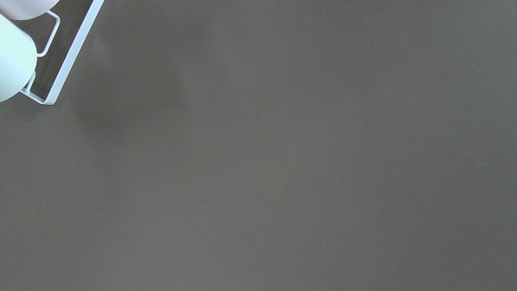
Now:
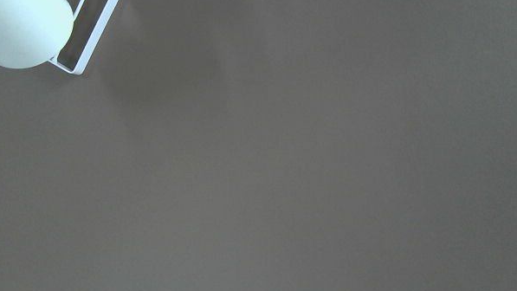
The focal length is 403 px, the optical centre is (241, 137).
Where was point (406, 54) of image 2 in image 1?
[361, 80]
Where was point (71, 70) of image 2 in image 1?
[43, 100]
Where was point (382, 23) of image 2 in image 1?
[338, 51]
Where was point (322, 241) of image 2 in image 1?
[287, 262]
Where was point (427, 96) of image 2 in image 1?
[382, 120]
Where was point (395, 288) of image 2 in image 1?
out of view
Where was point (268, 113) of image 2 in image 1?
[232, 138]
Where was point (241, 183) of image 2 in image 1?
[207, 207]
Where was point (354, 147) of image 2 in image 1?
[315, 171]
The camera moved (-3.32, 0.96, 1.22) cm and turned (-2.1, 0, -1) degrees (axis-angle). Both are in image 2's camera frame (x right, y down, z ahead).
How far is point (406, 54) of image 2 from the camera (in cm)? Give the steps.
Same point in image 1: (361, 80)
Lens distortion: small
Corrected for the turn = (361, 80) rotated by (2.1, 0, 1) degrees = (363, 67)
Disparity in x = 363 - 406 = -43 px
Pixels from centre = 363 - 241 = 122 px
Depth = (focal length × move right - pixels from centre × move ahead) / disparity = (403 × (-3.32) - 122 × 1.22) / (-43) = (-1337.96 - 148.84) / (-43) = -1486.8 / (-43) = 34.6 cm
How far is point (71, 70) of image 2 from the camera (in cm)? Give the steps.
Same point in image 1: (43, 100)
Lens distortion: small
Corrected for the turn = (43, 100) rotated by (2.1, 0, 1) degrees = (43, 82)
Disparity in x = 43 - 71 = -28 px
Pixels from centre = 43 - 241 = -198 px
Depth = (focal length × move right - pixels from centre × move ahead) / disparity = (403 × (-3.32) - (-198) × 1.22) / (-28) = (-1337.96 - (-241.56)) / (-28) = -1096.4 / (-28) = 39.2 cm
